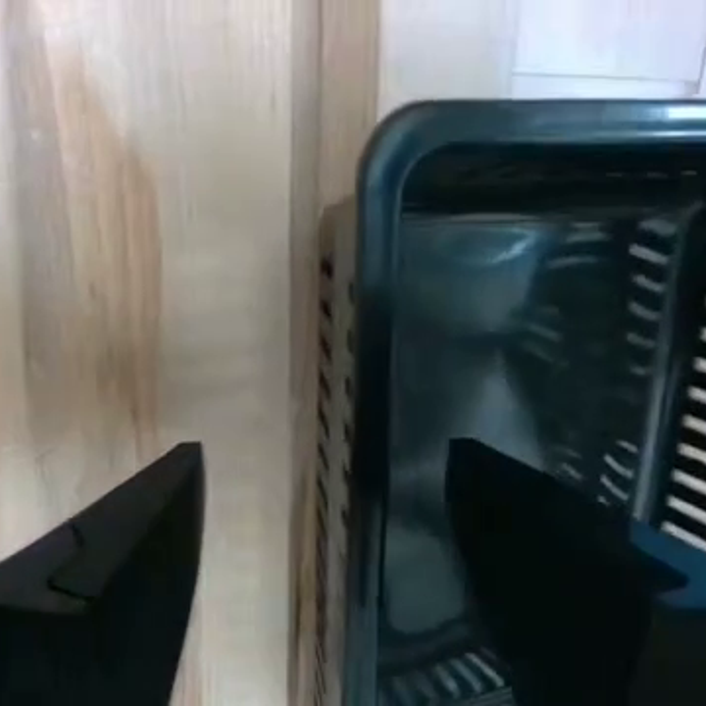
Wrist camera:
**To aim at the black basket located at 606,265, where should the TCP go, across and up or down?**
2.4in right and 1.1in up should do it.

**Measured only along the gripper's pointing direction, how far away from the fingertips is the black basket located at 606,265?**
Still 1.4in.

